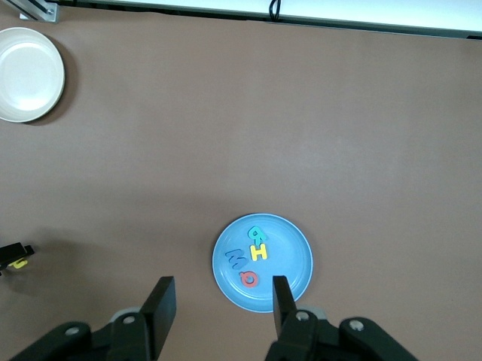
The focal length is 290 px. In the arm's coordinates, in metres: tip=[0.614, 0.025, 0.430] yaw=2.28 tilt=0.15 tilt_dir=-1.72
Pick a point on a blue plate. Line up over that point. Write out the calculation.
Blue plate: pixel (266, 238)
Where the gripper would land: (256, 210)
Offset right in the image ≈ 0.020 m
Offset up in the image ≈ -0.057 m
Image right, in the arm's axes = (cos(yaw), sin(yaw)) = (cos(2.28), sin(2.28)) = (-0.651, 0.759)
Image up, in the arm's axes = (-sin(yaw), cos(yaw)) = (-0.759, -0.651)
Move = offset right × image right + offset up × image up = 0.020 × (-0.651, 0.759) + (-0.057) × (-0.759, -0.651) = (0.030, 0.052) m
Target = tip + move = (0.614, 0.025) + (0.030, 0.052) = (0.644, 0.077) m
Length of the move = √(0.030² + 0.052²) = 0.060 m
Lined up to begin with (within 0.02 m)? 0.060 ≥ 0.02, so no
